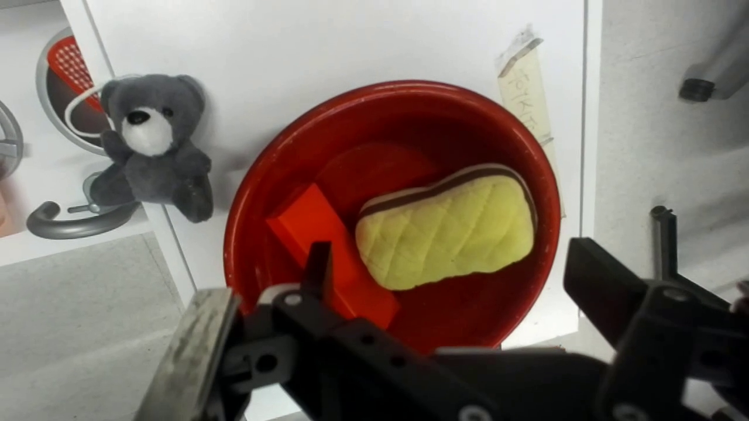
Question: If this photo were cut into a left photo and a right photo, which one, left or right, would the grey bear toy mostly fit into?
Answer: left

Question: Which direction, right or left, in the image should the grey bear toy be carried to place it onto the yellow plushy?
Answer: right

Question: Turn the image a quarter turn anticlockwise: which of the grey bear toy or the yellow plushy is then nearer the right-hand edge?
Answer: the yellow plushy

